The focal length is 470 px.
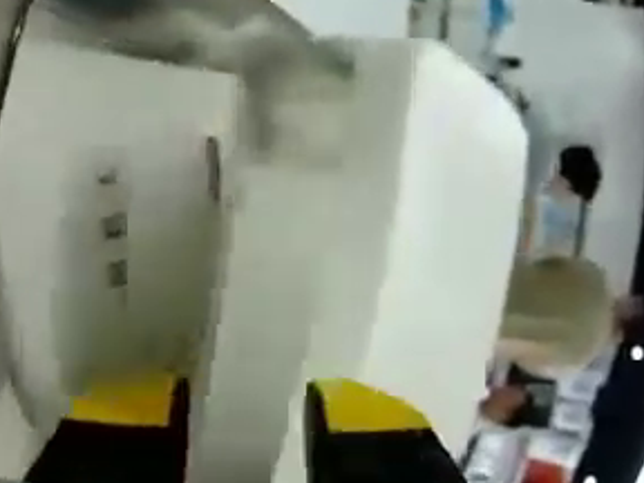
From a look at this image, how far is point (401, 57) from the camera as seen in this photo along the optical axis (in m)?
0.13

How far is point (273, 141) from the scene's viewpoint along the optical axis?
0.15 m

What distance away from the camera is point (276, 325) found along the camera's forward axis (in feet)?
0.49

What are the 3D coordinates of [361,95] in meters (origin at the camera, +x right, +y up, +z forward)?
(0.012, 0.044, 0.139)

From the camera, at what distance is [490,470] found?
4.47 metres

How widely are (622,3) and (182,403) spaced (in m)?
5.16

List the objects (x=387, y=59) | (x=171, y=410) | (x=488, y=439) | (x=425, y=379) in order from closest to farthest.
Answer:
(x=171, y=410)
(x=387, y=59)
(x=425, y=379)
(x=488, y=439)

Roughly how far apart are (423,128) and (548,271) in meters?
1.57

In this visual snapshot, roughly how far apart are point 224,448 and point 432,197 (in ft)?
0.37

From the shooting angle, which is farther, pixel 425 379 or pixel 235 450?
pixel 425 379

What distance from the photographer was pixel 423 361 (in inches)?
6.76

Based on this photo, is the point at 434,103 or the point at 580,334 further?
the point at 580,334

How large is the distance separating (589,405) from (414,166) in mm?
5044

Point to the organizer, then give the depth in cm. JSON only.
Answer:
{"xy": [3, 57], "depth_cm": 5.2}

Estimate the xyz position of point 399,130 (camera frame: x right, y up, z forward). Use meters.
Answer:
(0.023, 0.032, 0.134)

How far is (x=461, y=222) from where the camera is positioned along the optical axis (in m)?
0.17

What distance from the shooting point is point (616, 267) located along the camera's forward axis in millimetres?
4106

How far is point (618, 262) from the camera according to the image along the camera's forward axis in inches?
161.06
